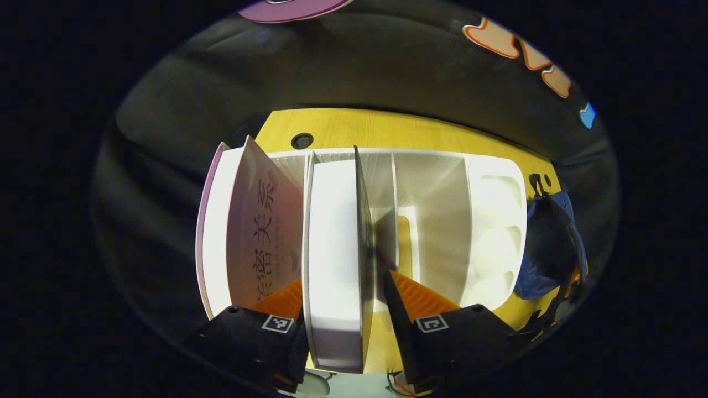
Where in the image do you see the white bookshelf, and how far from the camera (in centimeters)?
(492, 221), 15.8 centimeters

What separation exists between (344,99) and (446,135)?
11.29 inches

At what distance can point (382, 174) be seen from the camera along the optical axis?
19.4 cm

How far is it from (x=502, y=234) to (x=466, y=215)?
71 mm

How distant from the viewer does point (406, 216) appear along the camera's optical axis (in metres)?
0.329

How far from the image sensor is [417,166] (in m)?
0.185

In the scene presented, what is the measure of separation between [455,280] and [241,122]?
60.5 centimetres

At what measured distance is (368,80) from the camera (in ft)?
0.882

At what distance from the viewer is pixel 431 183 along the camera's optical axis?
23.2cm

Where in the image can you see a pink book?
(259, 221)

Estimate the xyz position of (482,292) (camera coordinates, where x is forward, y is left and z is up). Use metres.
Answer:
(0.153, -0.160, -0.126)

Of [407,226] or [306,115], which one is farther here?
[306,115]

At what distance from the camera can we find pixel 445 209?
0.221 meters

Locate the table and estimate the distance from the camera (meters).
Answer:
[387, 130], 0.403 meters

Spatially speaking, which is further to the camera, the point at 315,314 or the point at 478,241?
the point at 478,241

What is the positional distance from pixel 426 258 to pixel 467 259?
12.5cm

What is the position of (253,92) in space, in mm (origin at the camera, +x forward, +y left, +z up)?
(287, 243, 302)

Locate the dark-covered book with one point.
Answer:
(331,249)

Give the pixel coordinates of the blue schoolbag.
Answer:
(544, 243)

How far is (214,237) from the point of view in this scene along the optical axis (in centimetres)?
7.7

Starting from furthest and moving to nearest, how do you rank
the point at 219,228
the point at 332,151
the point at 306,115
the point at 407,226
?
the point at 306,115, the point at 407,226, the point at 332,151, the point at 219,228

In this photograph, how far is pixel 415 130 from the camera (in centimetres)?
40.6
